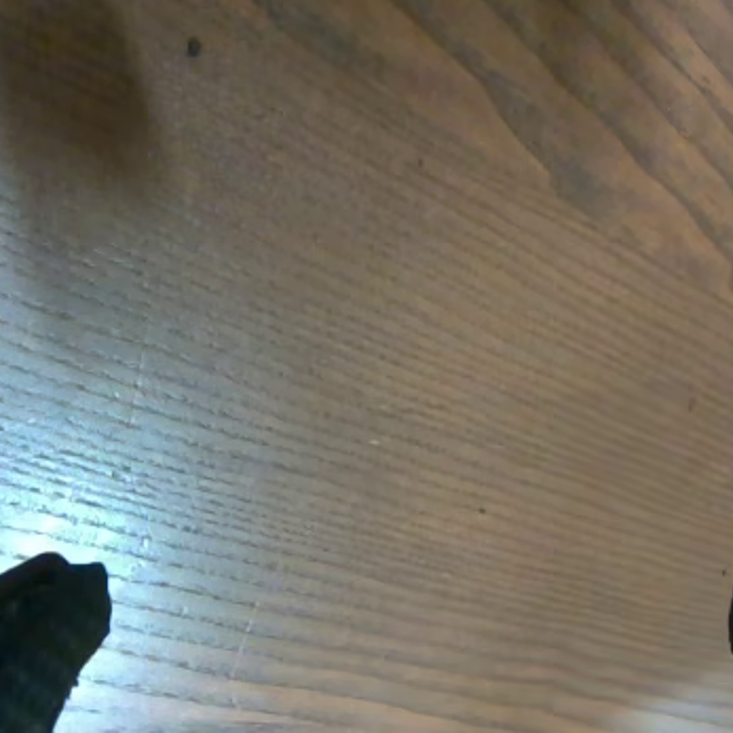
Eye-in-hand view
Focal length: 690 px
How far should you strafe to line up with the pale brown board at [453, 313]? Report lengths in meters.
Seen from the wrist camera, the pale brown board is offset from the fingertips by 0.009 m to the right.
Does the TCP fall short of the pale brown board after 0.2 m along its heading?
No.
